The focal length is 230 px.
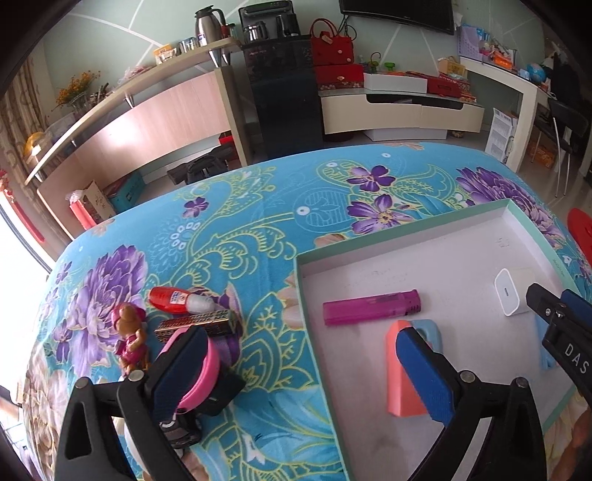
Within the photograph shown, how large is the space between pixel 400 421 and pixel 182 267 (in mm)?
259

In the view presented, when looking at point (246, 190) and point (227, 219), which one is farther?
point (246, 190)

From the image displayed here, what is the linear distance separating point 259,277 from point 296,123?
3.604 feet

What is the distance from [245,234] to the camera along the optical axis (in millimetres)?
252

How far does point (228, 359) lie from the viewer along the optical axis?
0.567 feet

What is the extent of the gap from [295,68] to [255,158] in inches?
23.09

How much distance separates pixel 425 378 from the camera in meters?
0.07

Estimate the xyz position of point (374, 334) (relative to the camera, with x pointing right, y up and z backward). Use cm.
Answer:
(5.8, -5.7, -16.4)

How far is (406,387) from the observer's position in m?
0.12

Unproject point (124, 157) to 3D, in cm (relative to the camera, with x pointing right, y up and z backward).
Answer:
(-114.4, 67.6, -103.7)

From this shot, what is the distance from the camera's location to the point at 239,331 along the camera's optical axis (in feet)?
0.62

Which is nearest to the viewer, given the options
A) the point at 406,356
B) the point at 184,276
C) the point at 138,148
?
the point at 406,356

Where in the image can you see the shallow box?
(322, 370)

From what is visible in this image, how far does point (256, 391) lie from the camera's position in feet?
0.50

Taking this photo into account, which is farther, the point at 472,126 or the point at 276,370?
the point at 472,126

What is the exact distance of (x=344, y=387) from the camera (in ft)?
0.47

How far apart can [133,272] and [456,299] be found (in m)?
0.37

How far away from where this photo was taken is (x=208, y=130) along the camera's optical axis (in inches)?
43.64

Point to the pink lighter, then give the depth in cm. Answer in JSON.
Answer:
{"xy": [372, 306], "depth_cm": 16.9}
